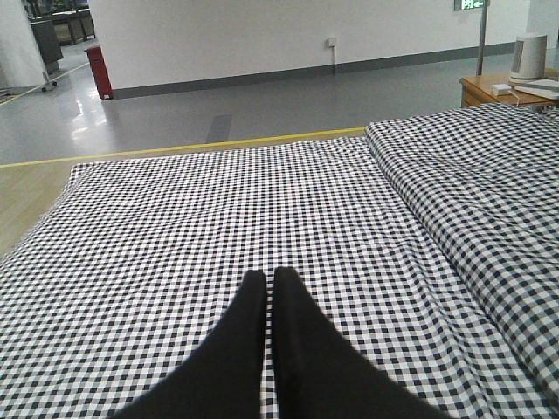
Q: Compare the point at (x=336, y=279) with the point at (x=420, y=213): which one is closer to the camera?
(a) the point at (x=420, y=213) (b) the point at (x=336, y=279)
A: b
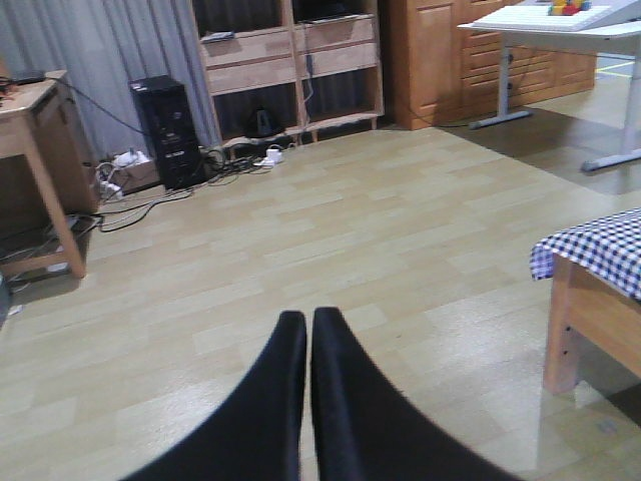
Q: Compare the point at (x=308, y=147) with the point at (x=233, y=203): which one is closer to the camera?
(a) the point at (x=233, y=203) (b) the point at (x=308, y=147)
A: a
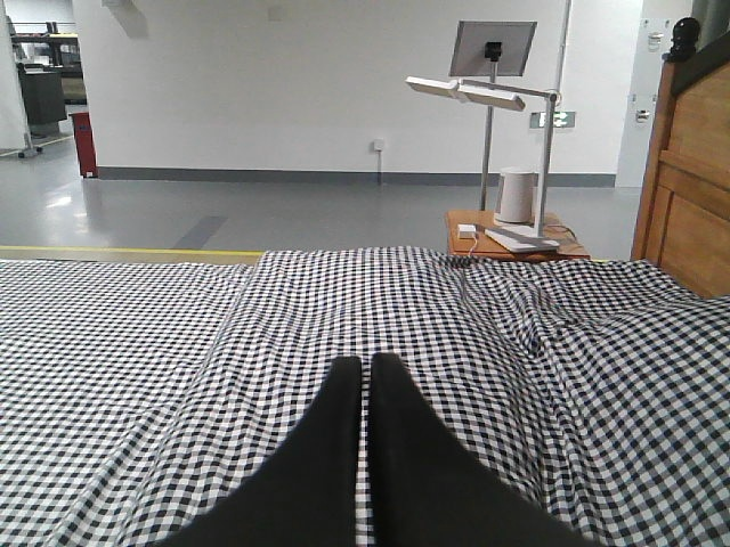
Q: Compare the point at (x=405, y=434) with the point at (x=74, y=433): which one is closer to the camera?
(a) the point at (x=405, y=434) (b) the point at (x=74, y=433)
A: a
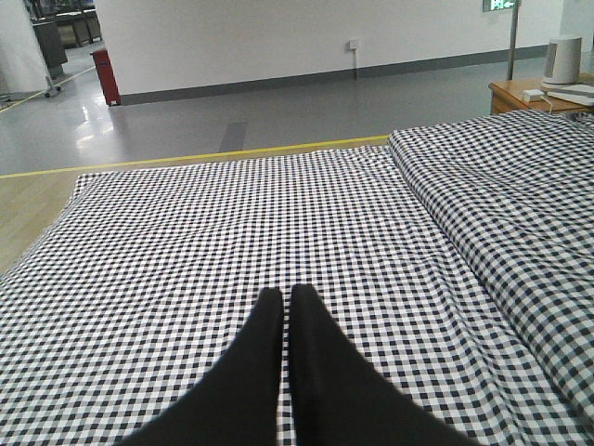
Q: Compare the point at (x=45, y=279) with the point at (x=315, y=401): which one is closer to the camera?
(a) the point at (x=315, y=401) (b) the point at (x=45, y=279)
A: a
